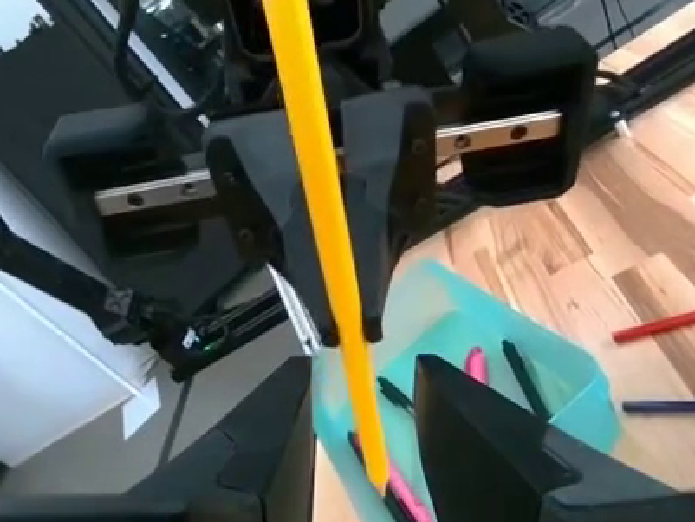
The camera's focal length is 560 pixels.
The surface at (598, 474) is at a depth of 6.3cm.
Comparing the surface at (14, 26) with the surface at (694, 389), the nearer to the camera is the surface at (694, 389).
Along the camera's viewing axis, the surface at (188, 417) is 275.0cm out.
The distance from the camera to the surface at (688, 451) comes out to 35.4cm.
